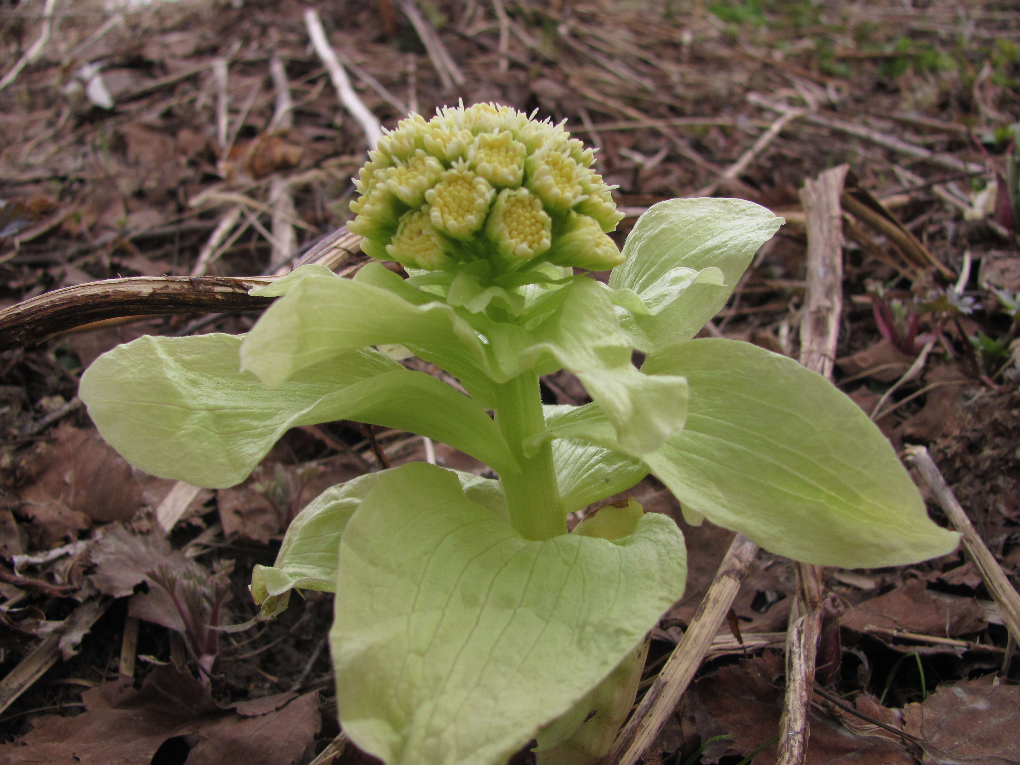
* **the green bract leaf at (248, 417) longest visible dimension:** 9 cm
* **the cluster of cream florets at (484, 194) actual length:** 5 cm
* **gripper opening for the green bract leaf at (248, 417):** 4 cm
* **nearer the camera, the reddish plant sprout at (198, 608) or the pale yellow floret at (459, 201):** The pale yellow floret
